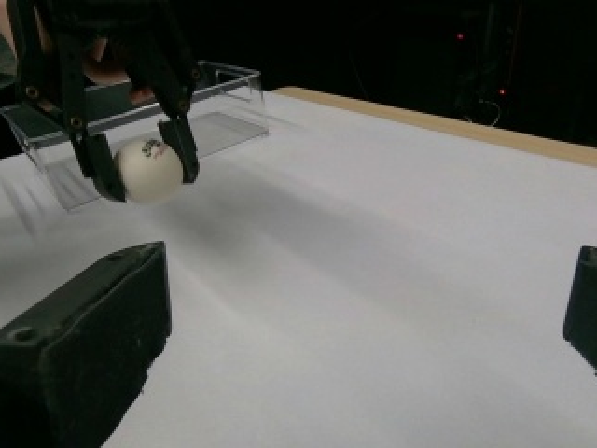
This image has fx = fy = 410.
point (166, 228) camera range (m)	0.368
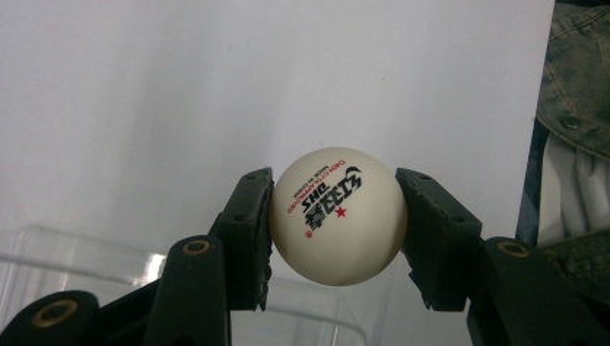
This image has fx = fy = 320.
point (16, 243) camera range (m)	0.244
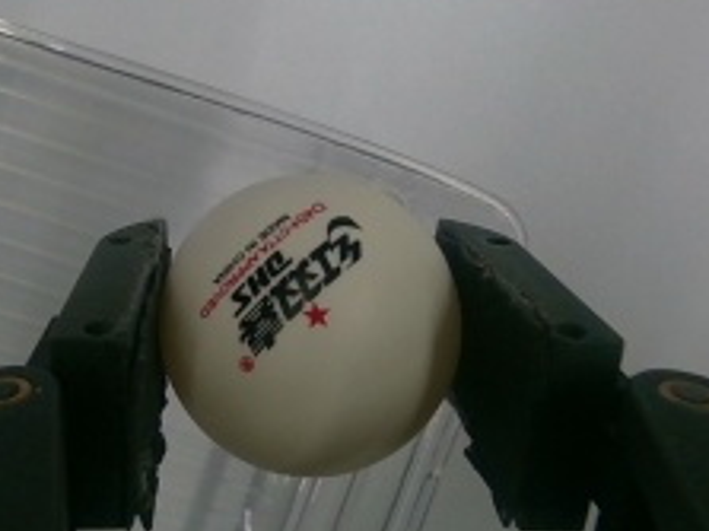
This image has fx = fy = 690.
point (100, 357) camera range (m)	0.064
